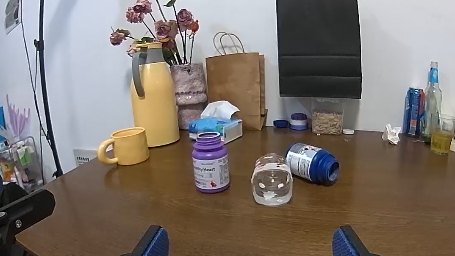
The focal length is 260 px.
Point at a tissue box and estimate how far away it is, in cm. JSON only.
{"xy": [229, 129], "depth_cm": 73.9}
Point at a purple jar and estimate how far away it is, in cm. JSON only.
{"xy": [211, 156], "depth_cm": 43.5}
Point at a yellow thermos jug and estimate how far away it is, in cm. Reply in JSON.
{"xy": [152, 89], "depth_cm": 67.8}
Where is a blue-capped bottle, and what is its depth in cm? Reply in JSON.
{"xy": [432, 95], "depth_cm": 69.8}
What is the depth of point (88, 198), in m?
0.438
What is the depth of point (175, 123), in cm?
76.2
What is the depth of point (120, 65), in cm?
102.8
